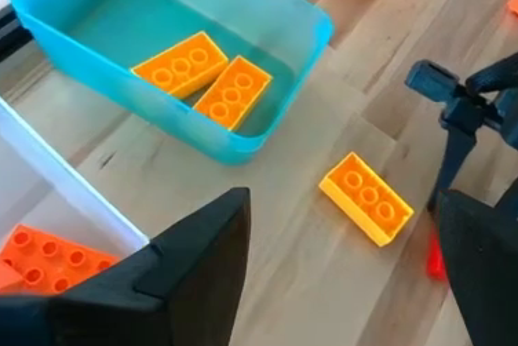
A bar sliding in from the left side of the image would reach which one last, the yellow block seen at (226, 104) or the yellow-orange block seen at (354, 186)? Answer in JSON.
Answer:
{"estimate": "the yellow-orange block"}
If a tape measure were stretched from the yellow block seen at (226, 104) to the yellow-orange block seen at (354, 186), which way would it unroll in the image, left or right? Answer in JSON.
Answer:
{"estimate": "right"}
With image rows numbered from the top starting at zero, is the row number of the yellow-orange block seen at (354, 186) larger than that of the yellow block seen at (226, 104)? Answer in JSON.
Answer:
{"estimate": "yes"}
